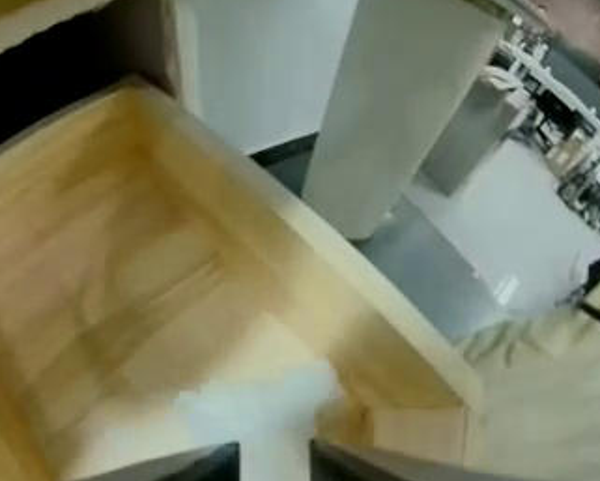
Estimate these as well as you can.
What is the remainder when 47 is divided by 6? The remainder is 5.
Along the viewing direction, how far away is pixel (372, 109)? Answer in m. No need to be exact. I'd estimate 0.62 meters.
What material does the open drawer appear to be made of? Light-coloured wood
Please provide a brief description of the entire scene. An open, light-coloured wooden drawer occupies much of the view, with a blurry white object inside it and the dark tips of a gripper at the bottom edge. Beyond the drawer are a pale upright panel or post, a grey and white floor, and a cluttered area in the upper right. Beige fabric is visible at the lower right.
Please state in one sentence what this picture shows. The picture shows a close, tilted view into an open wooden drawer with a blurry white object inside, with part of a room visible beyond it.
